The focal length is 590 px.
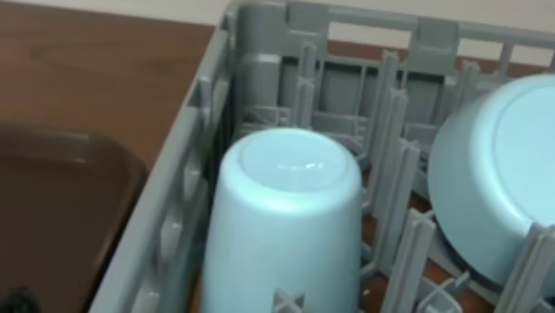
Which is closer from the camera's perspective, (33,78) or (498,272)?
(498,272)

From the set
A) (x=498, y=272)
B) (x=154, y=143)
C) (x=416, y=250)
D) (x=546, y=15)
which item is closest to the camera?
(x=416, y=250)

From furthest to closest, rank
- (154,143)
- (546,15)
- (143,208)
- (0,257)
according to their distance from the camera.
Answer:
1. (546,15)
2. (154,143)
3. (0,257)
4. (143,208)

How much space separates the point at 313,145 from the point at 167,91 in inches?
10.72

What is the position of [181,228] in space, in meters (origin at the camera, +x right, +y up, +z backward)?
(-0.041, -0.031, -0.259)

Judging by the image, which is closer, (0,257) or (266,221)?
(266,221)

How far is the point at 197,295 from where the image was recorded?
28.0 cm

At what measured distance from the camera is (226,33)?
1.181 ft

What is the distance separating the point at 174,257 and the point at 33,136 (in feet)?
0.650

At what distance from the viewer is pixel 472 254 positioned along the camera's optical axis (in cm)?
29.4

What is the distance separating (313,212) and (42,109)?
307 millimetres

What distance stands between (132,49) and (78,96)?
9.4 cm

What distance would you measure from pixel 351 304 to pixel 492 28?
248 mm

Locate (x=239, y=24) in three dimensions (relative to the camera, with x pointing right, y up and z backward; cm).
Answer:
(-2.6, 9.1, -40.3)

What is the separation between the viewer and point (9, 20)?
57.5 cm

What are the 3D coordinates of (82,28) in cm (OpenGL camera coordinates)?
(-19.0, 12.6, -57.9)

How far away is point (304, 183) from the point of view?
226 mm

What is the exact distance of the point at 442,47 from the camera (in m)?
0.416

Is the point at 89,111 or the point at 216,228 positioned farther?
the point at 89,111

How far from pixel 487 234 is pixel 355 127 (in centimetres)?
17.7

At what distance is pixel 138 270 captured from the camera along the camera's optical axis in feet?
0.652

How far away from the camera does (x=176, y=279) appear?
0.256 m

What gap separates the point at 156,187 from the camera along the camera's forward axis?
23.1cm
